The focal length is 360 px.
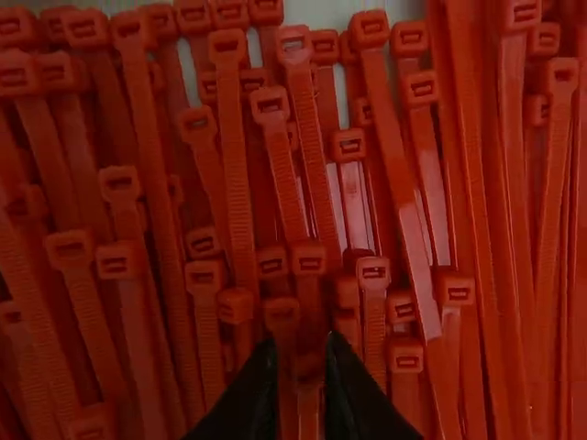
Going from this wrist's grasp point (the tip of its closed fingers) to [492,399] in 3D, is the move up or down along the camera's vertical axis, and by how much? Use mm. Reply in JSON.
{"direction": "down", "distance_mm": 18}

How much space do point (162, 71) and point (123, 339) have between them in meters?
0.07

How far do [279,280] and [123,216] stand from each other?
42 millimetres

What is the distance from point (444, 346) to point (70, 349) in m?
0.10

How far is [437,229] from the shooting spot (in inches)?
3.85

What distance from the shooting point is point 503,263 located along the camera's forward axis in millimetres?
100

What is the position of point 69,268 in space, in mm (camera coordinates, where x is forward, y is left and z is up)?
(84, 55, -11)

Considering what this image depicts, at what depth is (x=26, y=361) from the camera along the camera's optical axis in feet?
0.29

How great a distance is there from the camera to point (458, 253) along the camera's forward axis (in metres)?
0.10

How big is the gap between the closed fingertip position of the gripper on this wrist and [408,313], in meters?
0.03

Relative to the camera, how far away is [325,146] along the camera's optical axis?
0.320 ft

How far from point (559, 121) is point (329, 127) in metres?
0.06

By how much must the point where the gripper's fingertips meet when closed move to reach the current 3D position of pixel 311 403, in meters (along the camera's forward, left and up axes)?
(0.003, -0.002, -0.015)

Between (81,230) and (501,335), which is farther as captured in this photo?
(501,335)

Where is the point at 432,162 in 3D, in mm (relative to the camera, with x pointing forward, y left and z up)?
(95, -35, 16)

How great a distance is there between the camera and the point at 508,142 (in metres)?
0.10

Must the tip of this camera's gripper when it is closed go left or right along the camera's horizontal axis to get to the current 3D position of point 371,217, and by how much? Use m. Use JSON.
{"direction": "right", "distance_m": 0.019}

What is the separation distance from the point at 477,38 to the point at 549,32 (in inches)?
0.82

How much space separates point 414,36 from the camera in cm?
9.2

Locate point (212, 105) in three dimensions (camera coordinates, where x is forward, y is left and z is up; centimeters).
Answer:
(9.2, 2.3, 3.0)

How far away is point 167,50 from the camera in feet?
0.30

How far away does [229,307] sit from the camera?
0.09m
